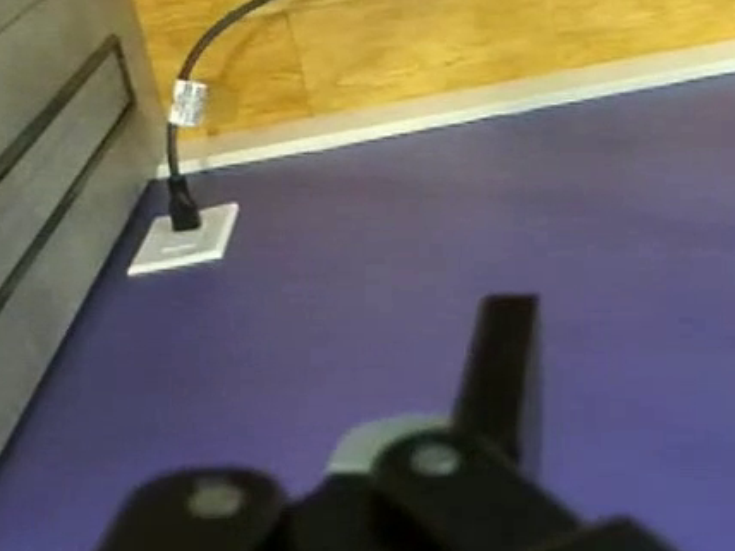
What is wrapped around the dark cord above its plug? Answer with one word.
Label
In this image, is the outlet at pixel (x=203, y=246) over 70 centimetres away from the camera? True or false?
True
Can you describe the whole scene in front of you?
A purple wall or panel fills most of the view, with a white outlet plate on it and a black cord plugged in. A pale strip separates the purple surface from a yellowish wood-look surface at the top, and a grey panel with dark lines stands on the left. Dark parts of my gripper show at the bottom.
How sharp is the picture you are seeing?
It is rather soft and blurry, with little fine detail visible.
